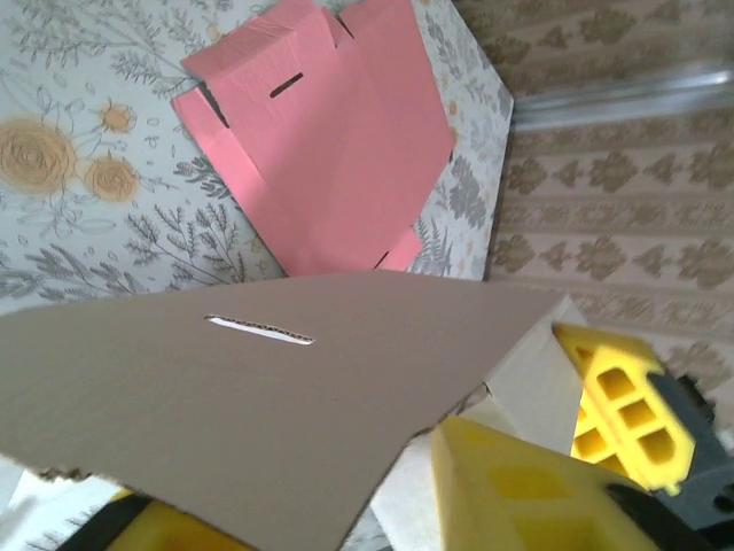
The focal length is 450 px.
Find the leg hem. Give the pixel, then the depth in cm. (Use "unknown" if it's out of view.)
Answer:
unknown
